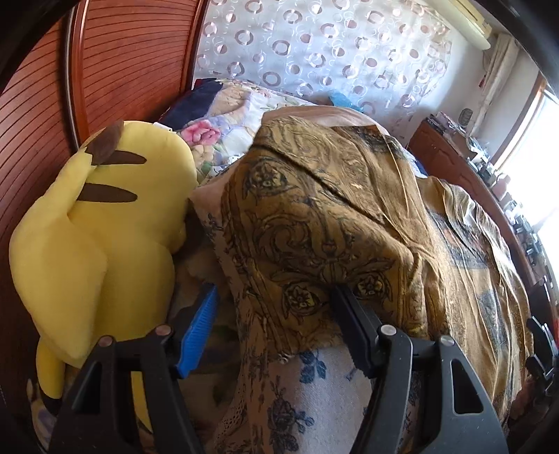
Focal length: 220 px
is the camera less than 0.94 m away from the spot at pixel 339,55 No
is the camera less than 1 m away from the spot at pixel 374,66 No
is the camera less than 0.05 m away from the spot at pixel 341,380 No
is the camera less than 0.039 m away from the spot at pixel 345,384 No
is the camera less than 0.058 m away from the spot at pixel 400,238 No
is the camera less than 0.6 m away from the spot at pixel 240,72 No
